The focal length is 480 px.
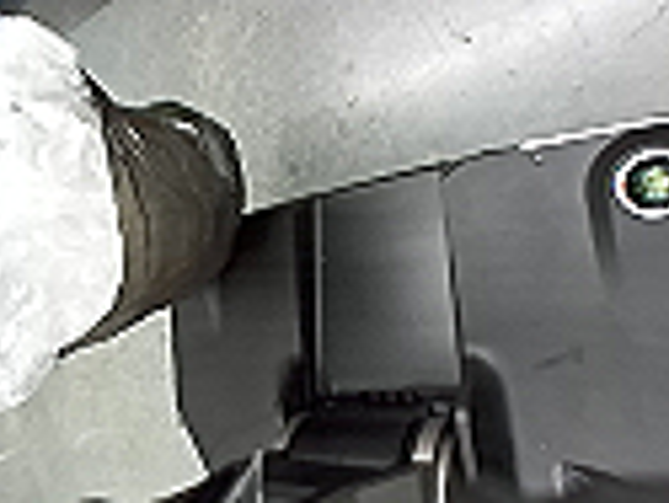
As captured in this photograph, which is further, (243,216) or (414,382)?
(243,216)

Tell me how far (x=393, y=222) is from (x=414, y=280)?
2.96 inches

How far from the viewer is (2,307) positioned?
12.84 inches

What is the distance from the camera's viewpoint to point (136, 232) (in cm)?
38.5

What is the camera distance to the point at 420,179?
54.8 centimetres

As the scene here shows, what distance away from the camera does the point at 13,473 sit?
151.7 centimetres

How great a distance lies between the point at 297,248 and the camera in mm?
586

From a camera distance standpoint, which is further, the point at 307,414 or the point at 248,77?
the point at 248,77

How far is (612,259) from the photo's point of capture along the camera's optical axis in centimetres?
38.9

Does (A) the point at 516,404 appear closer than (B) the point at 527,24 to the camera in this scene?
Yes

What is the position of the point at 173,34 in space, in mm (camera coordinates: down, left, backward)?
(-452, 333, -1012)

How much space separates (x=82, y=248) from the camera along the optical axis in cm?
35.2

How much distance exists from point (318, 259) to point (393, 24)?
0.423 m

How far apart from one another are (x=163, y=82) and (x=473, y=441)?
0.945 meters

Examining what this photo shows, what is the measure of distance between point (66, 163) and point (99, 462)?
47.27 inches

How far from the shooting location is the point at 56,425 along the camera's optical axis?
1.369m

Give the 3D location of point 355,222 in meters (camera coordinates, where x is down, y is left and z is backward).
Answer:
(-0.036, -0.026, -0.587)
